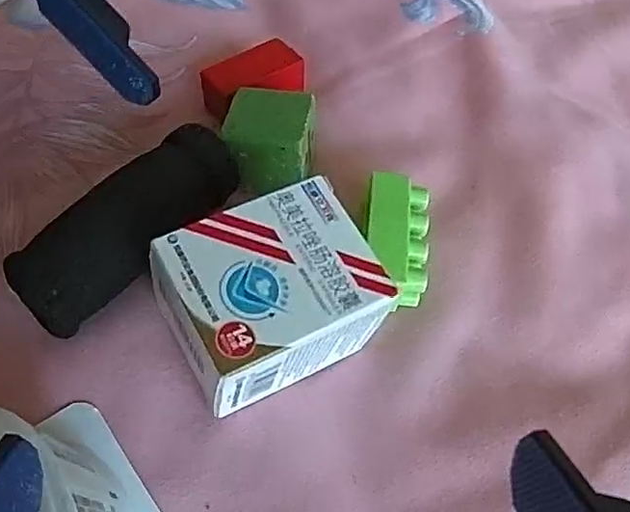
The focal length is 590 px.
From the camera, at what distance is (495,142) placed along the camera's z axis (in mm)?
231

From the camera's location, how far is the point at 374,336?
194 mm

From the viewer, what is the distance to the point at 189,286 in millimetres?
149

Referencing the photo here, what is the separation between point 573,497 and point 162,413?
0.420 feet

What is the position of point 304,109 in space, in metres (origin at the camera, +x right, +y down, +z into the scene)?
(-0.003, -0.053, 0.208)

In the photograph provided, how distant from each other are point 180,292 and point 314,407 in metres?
0.06

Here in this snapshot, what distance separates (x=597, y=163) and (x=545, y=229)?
0.05 meters

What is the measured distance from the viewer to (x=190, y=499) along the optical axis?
0.534 ft

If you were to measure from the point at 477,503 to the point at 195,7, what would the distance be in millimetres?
249

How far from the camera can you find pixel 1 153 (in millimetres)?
222

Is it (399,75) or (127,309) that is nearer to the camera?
(127,309)

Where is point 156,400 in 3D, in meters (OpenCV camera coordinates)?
(-0.049, 0.045, 0.176)

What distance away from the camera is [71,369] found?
0.582ft

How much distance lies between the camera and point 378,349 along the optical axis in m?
0.19

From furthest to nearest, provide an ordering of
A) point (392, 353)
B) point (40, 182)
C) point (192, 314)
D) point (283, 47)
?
point (283, 47) → point (40, 182) → point (392, 353) → point (192, 314)

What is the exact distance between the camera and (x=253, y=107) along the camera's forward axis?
0.688 feet

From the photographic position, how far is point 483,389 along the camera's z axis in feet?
0.61

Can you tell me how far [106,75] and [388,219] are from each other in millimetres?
110

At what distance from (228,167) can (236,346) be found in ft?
0.25

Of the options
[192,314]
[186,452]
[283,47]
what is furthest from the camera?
[283,47]

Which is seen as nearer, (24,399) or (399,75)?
(24,399)

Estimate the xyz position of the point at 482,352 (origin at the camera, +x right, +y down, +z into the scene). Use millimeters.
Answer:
(56, 32, 191)

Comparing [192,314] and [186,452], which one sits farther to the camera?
[186,452]
